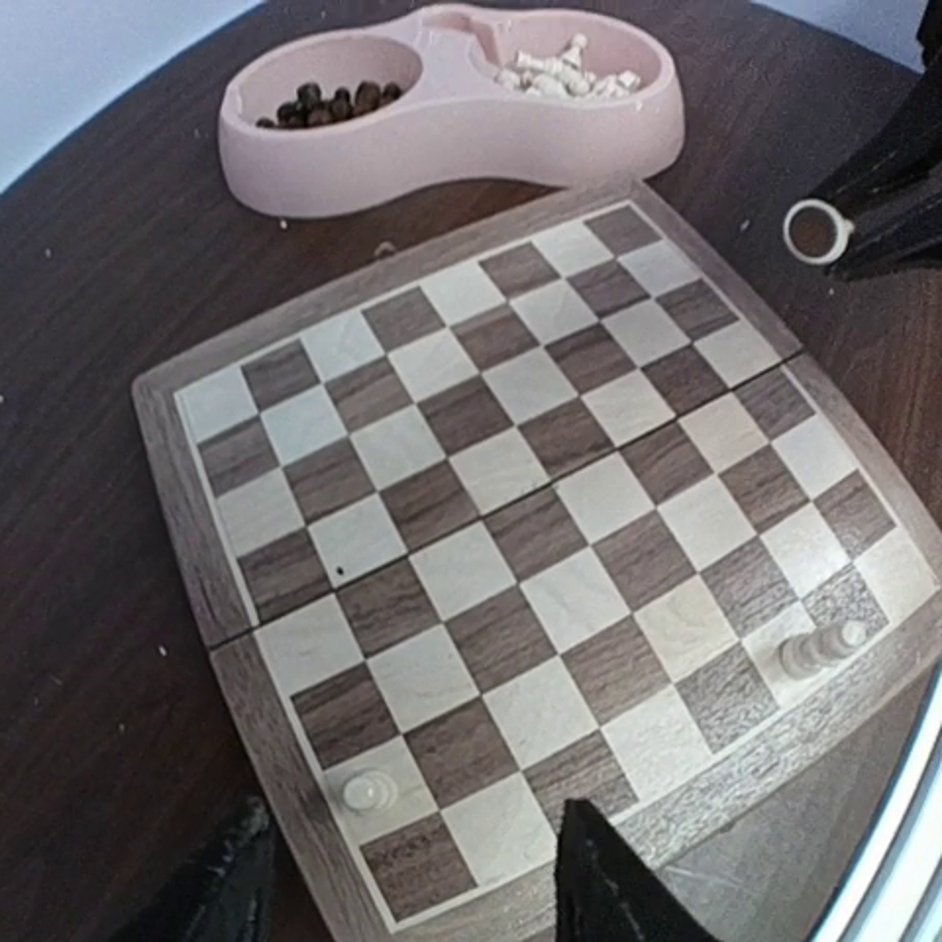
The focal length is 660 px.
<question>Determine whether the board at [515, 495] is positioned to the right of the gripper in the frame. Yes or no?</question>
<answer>Yes</answer>
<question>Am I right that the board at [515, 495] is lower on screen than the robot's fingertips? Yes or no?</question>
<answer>No</answer>
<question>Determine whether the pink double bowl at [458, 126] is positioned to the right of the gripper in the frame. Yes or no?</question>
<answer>Yes</answer>
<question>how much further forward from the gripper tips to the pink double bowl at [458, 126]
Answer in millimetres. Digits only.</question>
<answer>330</answer>
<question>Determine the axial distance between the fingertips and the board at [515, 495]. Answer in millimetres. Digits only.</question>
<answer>164</answer>
